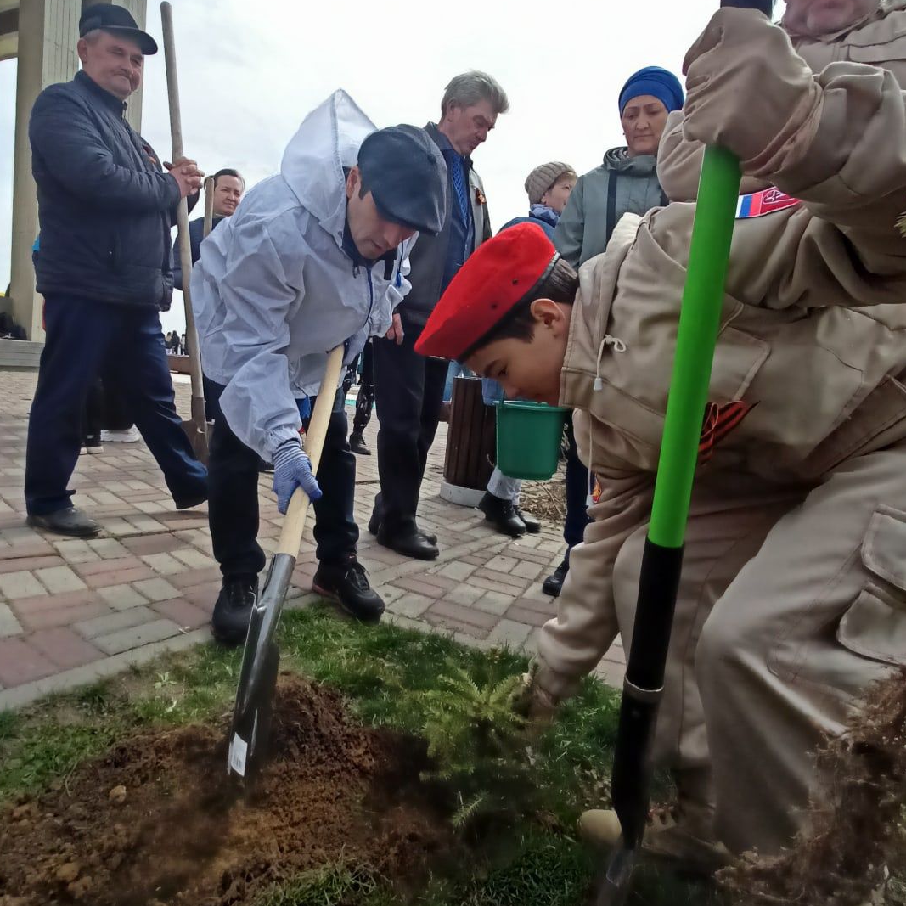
I'd like the distance from the camera to the metal trash bin @ (469, 444). (Unit: m)
Answer: 4.25 m
how far away is the green plastic bucket @ (528, 439) from the metal trash bin @ (469, 444)
(Unit: m)
Answer: 1.36 m
does point (780, 580) sit further than 1 m away from the lens
Write 1 for yes and 0 for no.
Answer: 1
which one closer to camera, the man in white jacket @ (294, 323) or the black trousers @ (70, 390)?
Answer: The man in white jacket
